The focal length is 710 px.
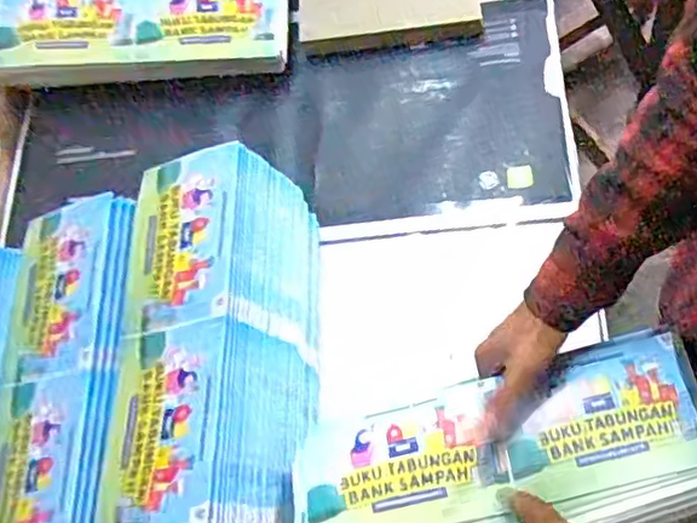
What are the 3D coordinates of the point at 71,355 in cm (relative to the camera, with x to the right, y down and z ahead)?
(-21.4, 7.5, 64.5)

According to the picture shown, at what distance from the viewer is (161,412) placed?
583 millimetres

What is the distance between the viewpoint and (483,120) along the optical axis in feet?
2.46

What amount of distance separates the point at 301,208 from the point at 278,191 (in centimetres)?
3.5

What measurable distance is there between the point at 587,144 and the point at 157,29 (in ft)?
3.04

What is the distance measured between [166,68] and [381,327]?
1.231 ft

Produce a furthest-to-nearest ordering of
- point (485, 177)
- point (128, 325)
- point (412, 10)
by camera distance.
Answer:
1. point (412, 10)
2. point (485, 177)
3. point (128, 325)

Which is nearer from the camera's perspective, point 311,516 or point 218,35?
point 311,516

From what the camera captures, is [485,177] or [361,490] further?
[485,177]

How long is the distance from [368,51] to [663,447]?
21.40 inches

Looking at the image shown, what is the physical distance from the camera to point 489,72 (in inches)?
30.33

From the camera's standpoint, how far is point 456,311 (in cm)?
75.1

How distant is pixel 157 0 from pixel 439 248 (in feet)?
1.37

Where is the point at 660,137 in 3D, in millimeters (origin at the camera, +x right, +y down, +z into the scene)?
(213, -85, 449)

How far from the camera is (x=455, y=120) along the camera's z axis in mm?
758

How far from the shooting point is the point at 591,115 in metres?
1.41

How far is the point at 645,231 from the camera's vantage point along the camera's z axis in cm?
46.5

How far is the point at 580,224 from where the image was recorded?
1.670ft

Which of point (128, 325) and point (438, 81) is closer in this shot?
point (128, 325)

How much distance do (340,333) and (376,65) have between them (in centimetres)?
30.3

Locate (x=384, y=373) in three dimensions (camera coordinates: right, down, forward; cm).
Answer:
(4.4, 12.1, 78.1)

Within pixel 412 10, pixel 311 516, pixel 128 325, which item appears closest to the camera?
pixel 311 516

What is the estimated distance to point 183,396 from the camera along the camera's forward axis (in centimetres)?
57.4
